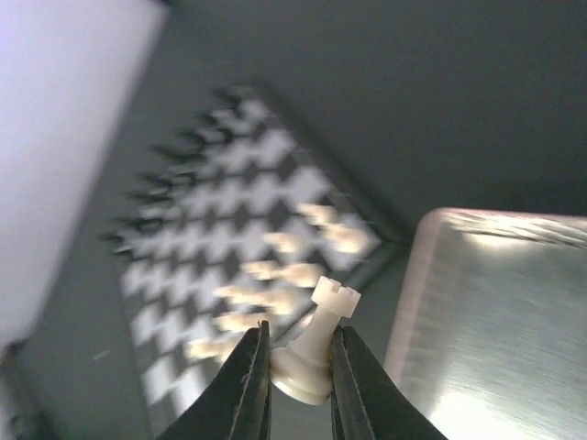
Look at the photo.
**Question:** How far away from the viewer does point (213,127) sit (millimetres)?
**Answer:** 401 millimetres.

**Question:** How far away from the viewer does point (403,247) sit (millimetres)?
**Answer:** 244 millimetres.

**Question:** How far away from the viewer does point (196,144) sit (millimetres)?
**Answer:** 402 millimetres.

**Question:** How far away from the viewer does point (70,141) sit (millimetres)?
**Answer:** 657 millimetres.

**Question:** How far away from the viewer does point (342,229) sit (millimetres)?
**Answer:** 256 millimetres.

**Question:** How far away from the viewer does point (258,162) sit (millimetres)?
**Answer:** 339 millimetres.

